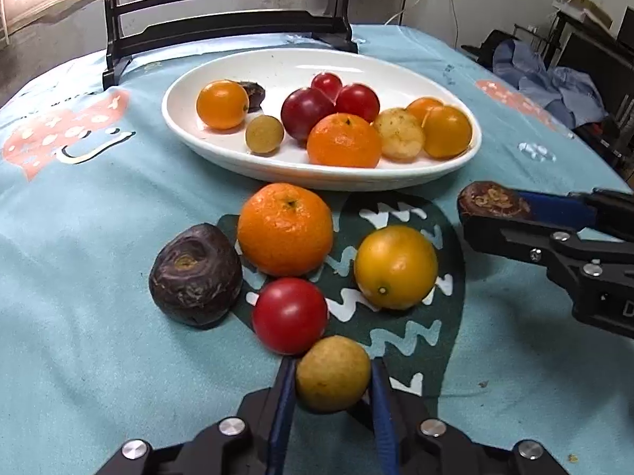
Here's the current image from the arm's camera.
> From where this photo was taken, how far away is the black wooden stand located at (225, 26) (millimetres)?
approximately 346 millimetres
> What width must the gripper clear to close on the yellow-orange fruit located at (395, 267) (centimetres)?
approximately 3.8 centimetres
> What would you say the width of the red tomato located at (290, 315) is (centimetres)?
approximately 2.9 centimetres
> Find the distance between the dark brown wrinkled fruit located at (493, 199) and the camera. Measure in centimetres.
approximately 14.3 centimetres
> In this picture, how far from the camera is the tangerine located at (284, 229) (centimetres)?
approximately 13.6 centimetres
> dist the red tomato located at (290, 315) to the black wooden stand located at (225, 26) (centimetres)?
approximately 46.6 centimetres
